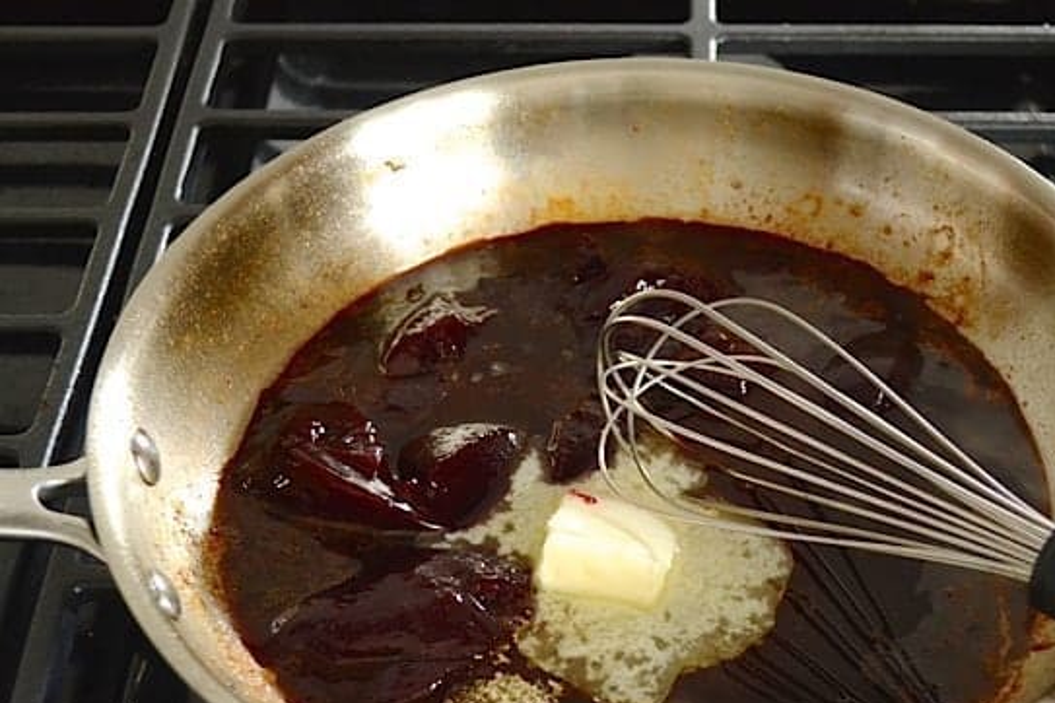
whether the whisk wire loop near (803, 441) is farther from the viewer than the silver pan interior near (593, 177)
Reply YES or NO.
NO

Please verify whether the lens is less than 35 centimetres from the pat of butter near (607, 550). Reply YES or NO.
NO

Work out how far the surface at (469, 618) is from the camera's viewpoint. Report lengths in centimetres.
53.0 centimetres, roughly.

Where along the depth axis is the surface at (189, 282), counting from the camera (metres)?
The surface at (189, 282) sits about 0.583 metres away.

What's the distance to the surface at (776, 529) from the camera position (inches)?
Looks like 21.7 inches.

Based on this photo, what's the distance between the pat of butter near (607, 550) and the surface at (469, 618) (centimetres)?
My estimate is 3.8 centimetres.

